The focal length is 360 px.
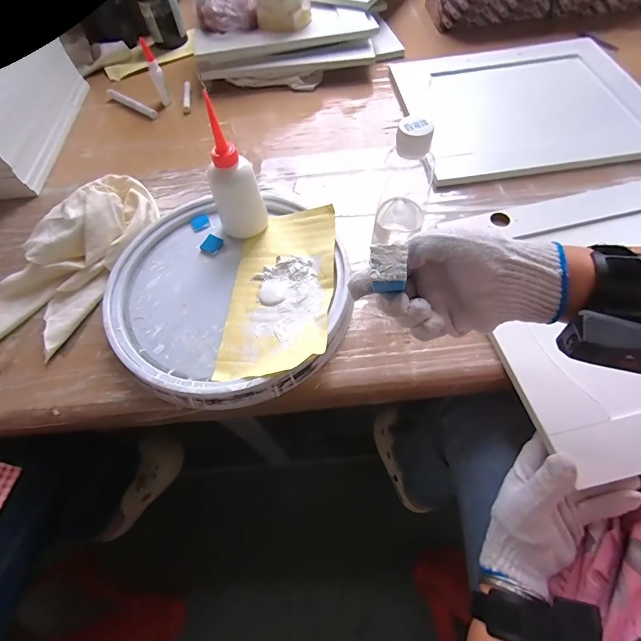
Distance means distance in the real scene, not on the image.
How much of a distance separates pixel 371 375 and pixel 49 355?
1.236 ft

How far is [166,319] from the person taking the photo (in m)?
0.433

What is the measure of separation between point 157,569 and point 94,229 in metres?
0.915

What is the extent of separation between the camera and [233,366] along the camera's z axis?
39.7 cm

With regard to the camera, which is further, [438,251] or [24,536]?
[24,536]

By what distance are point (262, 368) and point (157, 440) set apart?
21.95 inches

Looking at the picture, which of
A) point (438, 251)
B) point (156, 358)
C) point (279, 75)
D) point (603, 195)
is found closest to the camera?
point (438, 251)

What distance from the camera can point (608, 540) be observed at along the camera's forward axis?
0.355m

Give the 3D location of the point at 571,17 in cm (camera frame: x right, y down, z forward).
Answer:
(53.0, -63.9, 76.4)

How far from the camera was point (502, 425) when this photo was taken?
1.386ft

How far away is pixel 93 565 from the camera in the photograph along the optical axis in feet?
2.852

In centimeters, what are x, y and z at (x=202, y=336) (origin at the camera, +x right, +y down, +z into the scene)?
(-13.5, 1.8, 41.8)

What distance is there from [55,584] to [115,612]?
159mm

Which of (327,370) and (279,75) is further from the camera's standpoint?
(279,75)

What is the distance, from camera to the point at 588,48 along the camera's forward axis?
26.21 inches

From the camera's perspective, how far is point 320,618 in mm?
944

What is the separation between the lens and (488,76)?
66.7 centimetres

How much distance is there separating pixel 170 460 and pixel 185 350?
1.869ft

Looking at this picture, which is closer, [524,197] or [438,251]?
[438,251]

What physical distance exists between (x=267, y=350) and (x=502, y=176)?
0.440 meters

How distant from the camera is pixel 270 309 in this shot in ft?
1.402

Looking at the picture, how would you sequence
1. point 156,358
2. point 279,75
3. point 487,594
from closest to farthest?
1. point 487,594
2. point 156,358
3. point 279,75

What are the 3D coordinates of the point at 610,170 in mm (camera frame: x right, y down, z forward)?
(422, -218, 528)
